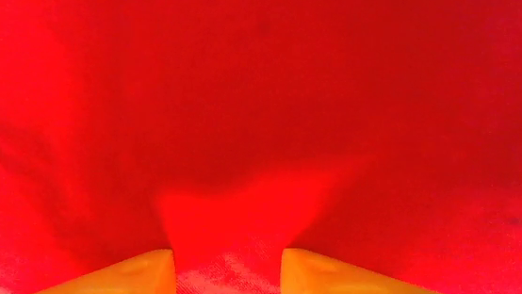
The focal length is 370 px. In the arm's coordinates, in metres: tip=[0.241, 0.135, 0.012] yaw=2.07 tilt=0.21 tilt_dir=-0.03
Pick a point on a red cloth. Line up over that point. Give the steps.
Red cloth: at (228, 84)
Going straight down, the gripper lands at: (228, 253)
Gap right in the image: about 0.000 m
Gap up in the image: about 0.048 m
Image right, in the arm's axes = (cos(yaw), sin(yaw)) = (cos(2.07), sin(2.07)) = (-0.479, 0.878)
Image up, in the arm's axes = (-sin(yaw), cos(yaw)) = (-0.878, -0.479)
Move = gap right * image right + gap up * image up = 0.000 * (-0.479, 0.878) + 0.048 * (-0.878, -0.479) = (-0.042, -0.023) m
Goal = tip + move = (0.241, 0.135) + (-0.042, -0.023) = (0.199, 0.112) m
Distance to move = sqrt((-0.042)^2 + (-0.023)^2) = 0.048 m
Already lined up (within 0.02 m)? 0.048 >= 0.02, so no
